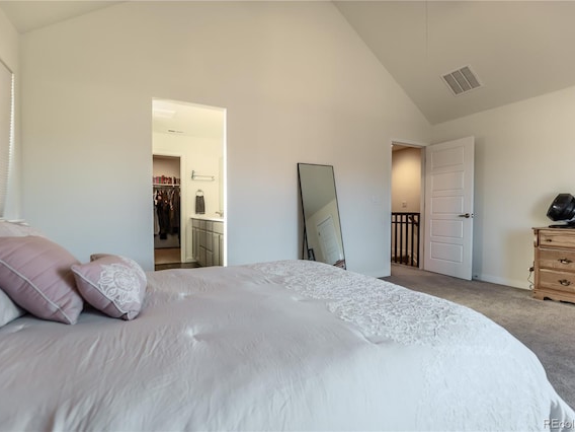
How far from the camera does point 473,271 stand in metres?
4.49

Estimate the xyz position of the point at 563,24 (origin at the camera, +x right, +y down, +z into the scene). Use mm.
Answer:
(2688, -1861, 3001)

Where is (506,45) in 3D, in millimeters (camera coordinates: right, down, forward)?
(2423, -1888, 3399)

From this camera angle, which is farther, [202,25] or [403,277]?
[403,277]

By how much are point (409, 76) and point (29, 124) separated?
14.8 ft

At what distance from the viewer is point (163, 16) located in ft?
9.88

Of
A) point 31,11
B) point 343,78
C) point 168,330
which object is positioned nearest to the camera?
point 168,330

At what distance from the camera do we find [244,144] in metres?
3.47

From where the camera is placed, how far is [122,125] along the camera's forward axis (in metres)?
2.86

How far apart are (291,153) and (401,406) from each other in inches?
129

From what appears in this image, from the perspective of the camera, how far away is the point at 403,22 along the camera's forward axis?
3810 millimetres

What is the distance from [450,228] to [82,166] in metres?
4.71

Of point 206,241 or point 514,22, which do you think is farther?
point 206,241

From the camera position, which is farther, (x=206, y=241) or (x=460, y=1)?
(x=206, y=241)

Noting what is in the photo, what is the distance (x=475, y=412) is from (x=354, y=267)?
348 cm

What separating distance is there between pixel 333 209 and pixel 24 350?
3.55m

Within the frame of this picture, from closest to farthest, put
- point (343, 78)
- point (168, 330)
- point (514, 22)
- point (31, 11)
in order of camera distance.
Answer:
point (168, 330)
point (31, 11)
point (514, 22)
point (343, 78)

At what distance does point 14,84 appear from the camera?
93.5 inches

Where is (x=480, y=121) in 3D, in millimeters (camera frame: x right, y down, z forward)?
(2765, -1359, 4404)

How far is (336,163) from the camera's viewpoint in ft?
13.6

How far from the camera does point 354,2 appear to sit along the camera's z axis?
390 centimetres

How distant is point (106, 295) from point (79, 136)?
237 cm

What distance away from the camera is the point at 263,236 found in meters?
3.59
